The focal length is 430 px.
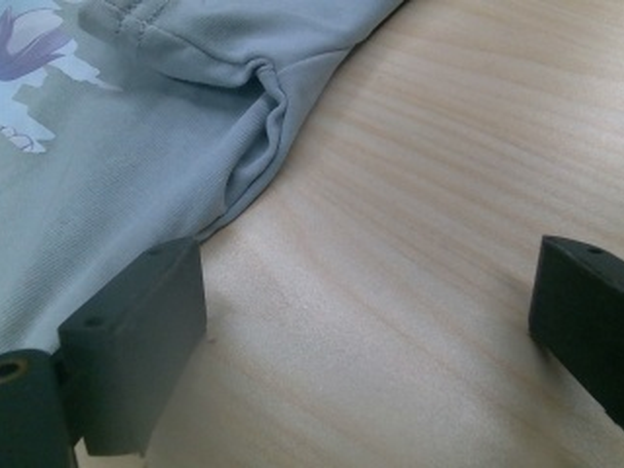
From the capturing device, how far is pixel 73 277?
104 mm

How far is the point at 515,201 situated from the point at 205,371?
9.3 centimetres

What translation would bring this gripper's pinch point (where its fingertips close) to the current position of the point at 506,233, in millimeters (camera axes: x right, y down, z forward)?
(39, -7, 0)

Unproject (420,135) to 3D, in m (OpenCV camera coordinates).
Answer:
(0.034, -0.030, 0.130)

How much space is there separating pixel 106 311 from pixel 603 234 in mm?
119

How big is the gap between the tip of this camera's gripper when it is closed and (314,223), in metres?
0.016

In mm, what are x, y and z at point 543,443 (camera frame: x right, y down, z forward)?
(49, 45, 87)

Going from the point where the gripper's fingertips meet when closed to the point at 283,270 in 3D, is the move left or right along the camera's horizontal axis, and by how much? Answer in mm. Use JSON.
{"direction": "left", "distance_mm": 21}

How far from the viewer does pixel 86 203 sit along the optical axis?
0.112 m

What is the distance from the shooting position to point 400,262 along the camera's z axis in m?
0.109

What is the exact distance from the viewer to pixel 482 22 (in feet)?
0.510

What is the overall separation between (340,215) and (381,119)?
3.8cm

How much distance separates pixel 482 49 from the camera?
0.486 ft

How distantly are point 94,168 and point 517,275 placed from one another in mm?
117

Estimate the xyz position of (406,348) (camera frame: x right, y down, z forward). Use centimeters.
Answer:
(2.2, 2.7, 9.8)

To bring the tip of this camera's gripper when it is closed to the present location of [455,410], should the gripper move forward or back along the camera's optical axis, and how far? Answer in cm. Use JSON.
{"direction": "back", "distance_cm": 2.1}

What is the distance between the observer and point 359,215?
0.117m

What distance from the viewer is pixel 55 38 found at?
151 millimetres

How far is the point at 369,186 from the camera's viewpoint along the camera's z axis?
0.398ft

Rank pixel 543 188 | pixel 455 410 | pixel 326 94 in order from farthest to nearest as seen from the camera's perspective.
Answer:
1. pixel 326 94
2. pixel 543 188
3. pixel 455 410

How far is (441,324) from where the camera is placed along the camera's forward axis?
10.1 centimetres

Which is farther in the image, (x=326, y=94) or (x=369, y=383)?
(x=326, y=94)

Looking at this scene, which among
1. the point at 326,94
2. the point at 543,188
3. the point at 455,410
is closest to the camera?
the point at 455,410

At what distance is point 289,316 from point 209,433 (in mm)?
30

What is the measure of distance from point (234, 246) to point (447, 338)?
0.058 meters

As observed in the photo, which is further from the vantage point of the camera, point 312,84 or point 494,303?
point 312,84

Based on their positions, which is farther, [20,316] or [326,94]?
[326,94]
